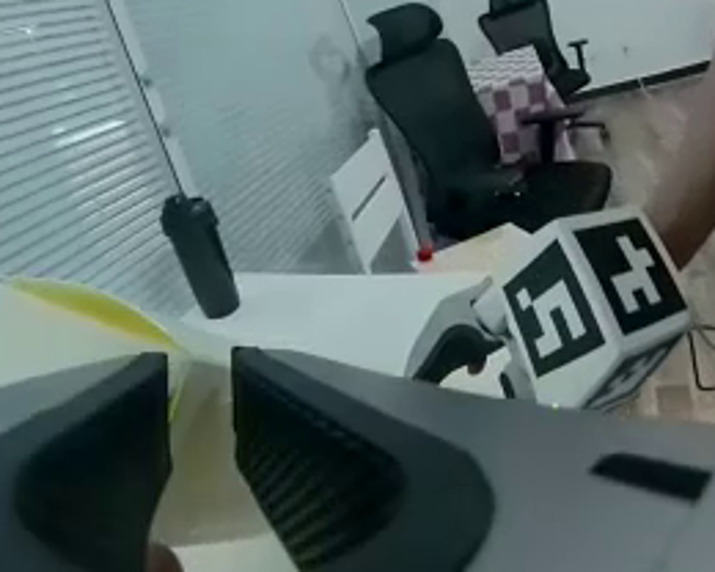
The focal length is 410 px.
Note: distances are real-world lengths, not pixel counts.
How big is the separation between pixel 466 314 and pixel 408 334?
0.274 m

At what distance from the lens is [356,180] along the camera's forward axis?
1003 millimetres

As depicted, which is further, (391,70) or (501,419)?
(391,70)

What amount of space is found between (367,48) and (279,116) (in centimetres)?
65.8

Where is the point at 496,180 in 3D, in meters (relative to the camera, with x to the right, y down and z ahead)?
(0.407, -0.281, 1.226)

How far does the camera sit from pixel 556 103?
1.568 m

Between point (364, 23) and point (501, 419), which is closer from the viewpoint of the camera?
point (501, 419)

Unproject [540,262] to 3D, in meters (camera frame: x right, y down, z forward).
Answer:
(0.087, -0.008, 0.210)

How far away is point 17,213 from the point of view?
1.422ft

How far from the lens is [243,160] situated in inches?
33.04

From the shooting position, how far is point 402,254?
4.323ft

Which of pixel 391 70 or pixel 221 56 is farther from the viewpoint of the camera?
pixel 391 70

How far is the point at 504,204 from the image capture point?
1.395 meters

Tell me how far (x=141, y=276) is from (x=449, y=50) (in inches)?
56.93

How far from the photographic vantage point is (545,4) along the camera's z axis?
8.075ft

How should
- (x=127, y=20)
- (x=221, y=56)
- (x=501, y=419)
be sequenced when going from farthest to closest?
(x=221, y=56) → (x=127, y=20) → (x=501, y=419)

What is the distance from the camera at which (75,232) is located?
0.519m

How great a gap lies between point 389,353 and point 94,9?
0.705 meters

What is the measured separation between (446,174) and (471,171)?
0.147 m

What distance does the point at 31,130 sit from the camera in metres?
0.432

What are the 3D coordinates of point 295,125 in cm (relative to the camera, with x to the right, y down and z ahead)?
(-14.3, -40.8, 102.0)

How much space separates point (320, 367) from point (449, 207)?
1359mm

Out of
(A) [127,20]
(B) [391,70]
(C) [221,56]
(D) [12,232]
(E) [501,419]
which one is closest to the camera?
(E) [501,419]
